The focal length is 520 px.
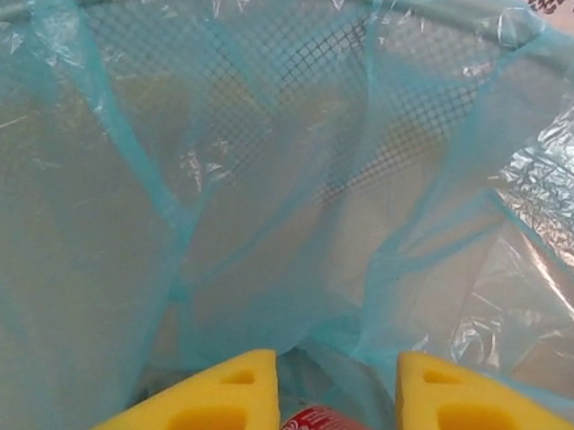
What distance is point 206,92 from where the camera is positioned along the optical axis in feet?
0.534

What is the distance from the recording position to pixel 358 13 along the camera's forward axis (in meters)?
0.147

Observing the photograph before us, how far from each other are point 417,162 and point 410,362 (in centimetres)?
8.8

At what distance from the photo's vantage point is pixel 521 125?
13.8 centimetres

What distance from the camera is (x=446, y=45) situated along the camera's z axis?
0.464 ft

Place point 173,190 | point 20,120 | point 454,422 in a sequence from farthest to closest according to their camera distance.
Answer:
1. point 173,190
2. point 20,120
3. point 454,422

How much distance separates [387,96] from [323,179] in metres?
0.039

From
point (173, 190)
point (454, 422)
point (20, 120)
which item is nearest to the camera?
point (454, 422)

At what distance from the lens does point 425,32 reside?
0.143 m

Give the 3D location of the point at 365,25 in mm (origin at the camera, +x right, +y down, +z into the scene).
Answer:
(23, -56, 148)

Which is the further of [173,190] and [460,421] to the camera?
[173,190]

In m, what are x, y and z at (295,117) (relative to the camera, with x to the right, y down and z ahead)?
(0.003, -0.031, 0.166)

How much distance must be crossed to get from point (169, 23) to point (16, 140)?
5.4cm

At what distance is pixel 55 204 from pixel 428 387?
13.1 centimetres

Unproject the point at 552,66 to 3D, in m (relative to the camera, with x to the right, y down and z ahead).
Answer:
(0.070, -0.039, 0.130)

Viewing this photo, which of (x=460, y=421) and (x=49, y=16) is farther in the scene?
(x=49, y=16)

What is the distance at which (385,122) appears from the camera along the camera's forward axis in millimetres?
159

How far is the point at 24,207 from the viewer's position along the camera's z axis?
0.526 feet

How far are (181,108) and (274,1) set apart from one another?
0.044 meters

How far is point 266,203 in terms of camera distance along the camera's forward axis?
0.187 m

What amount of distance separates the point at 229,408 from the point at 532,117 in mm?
111

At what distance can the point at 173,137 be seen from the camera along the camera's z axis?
6.66 inches

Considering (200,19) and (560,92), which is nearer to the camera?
(560,92)
